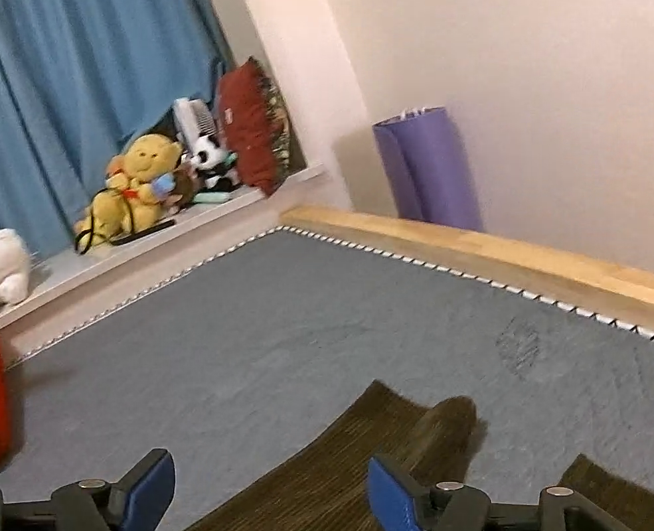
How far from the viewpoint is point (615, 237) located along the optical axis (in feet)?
3.128

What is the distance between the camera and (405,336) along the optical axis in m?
0.712

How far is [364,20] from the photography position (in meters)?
1.333

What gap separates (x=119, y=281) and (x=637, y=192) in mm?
1291

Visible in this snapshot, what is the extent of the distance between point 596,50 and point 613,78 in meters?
0.063

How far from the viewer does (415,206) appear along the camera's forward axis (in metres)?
1.248

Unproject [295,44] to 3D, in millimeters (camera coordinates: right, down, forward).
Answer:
(-78, -677, 1400)

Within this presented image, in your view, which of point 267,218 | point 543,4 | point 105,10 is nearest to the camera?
point 543,4

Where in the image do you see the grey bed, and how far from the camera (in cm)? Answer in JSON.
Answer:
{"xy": [276, 332], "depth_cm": 85.4}

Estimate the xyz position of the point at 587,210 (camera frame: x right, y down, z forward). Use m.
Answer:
(0.585, -0.142, 0.997)

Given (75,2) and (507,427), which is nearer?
(507,427)

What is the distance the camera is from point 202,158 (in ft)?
4.944

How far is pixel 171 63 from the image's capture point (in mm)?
1903

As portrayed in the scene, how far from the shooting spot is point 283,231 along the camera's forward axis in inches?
56.21

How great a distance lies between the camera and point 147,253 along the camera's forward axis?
130.9 centimetres

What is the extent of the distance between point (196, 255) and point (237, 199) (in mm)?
197

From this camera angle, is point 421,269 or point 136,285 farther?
point 136,285

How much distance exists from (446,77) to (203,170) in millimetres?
796
